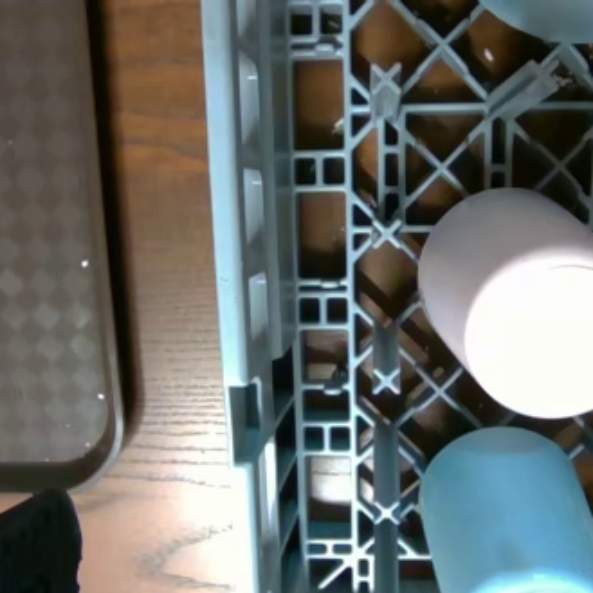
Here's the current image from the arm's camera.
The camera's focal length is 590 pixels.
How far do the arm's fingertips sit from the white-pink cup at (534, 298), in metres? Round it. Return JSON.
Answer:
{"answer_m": 0.10}
